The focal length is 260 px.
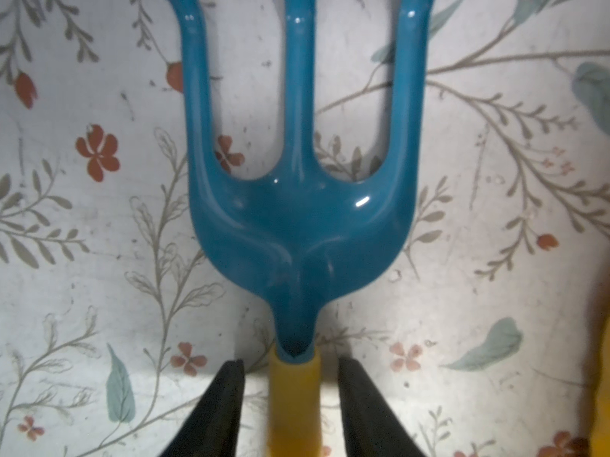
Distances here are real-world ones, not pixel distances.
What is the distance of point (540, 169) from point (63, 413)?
201 millimetres

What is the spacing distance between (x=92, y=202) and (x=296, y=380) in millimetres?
91

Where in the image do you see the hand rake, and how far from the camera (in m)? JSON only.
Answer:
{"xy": [298, 221], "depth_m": 0.082}

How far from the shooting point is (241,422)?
103 millimetres

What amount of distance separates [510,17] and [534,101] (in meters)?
0.02

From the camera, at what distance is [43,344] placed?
0.10 m

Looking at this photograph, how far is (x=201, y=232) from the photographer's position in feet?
0.27

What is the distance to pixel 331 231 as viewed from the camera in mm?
82

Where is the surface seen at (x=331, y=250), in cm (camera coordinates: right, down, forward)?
(0.8, 0.7, 8.3)

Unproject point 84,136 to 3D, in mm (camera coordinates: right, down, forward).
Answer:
(-76, -30, 83)

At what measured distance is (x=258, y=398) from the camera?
101 millimetres

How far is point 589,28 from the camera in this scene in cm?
7.6

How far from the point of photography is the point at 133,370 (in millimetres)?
99

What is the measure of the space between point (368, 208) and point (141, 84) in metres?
0.08

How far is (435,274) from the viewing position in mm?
90
